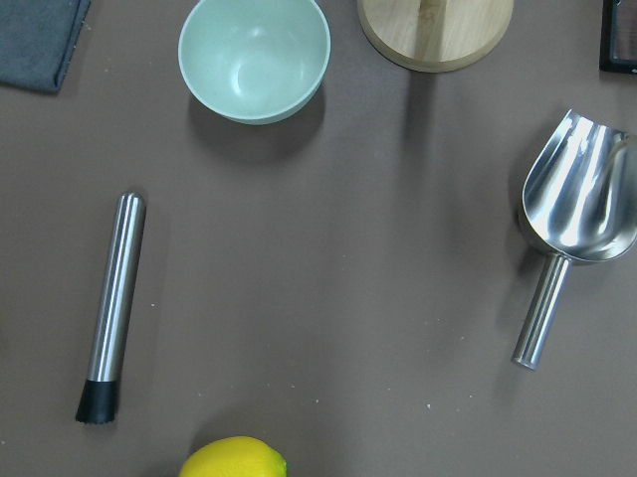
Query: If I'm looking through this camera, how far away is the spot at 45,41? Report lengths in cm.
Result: roughly 47.2 centimetres
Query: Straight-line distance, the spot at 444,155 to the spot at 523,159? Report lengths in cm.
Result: roughly 7.2 centimetres
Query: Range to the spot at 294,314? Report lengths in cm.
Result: roughly 42.0 centimetres
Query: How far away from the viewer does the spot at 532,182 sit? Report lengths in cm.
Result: roughly 39.0 centimetres
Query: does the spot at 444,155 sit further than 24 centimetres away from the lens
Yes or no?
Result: yes
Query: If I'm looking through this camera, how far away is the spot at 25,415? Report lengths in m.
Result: roughly 0.424 metres
